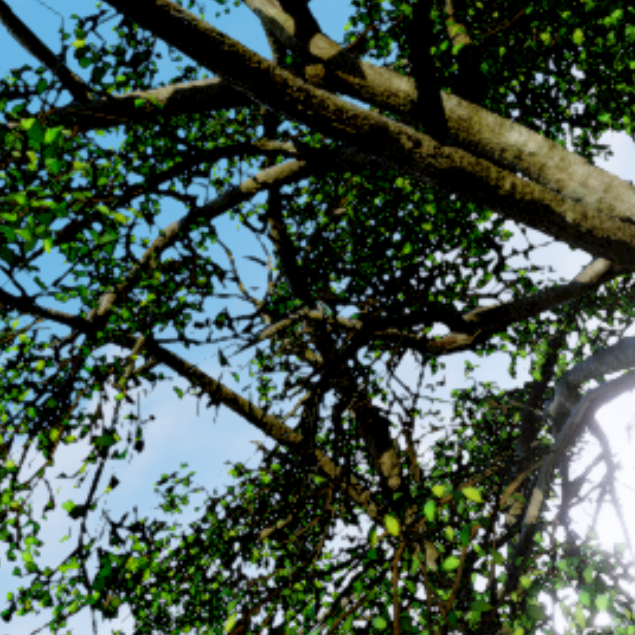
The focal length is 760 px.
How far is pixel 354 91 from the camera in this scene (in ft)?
22.8

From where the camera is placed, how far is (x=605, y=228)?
16.9ft

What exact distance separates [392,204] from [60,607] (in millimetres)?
9813

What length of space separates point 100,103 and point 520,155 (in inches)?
172

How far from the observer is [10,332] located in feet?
43.0

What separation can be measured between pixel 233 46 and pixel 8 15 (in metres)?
4.47

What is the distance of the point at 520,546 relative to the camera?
6.64 m

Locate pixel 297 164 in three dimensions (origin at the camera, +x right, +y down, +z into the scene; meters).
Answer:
(-0.22, -1.75, 8.43)

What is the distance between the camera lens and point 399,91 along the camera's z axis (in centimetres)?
680

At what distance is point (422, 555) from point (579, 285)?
268 centimetres

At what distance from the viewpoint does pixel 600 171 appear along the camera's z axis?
6143mm

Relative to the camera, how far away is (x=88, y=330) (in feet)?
35.4

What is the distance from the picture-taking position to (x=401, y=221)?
10.4m

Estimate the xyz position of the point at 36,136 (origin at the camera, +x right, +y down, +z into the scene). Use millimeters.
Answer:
(-1525, -1017, 4186)

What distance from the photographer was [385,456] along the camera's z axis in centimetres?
1333

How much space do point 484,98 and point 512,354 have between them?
3524mm

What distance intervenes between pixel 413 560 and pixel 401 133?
389 cm

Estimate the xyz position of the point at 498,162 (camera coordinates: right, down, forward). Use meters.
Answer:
(1.68, -1.44, 6.75)
